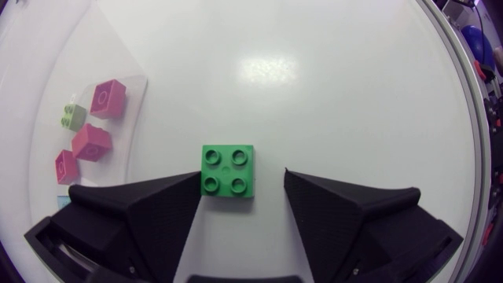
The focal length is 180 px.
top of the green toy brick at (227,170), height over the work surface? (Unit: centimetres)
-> 2.3 cm
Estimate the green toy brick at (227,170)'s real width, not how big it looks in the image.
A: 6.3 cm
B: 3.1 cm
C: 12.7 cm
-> B: 3.1 cm
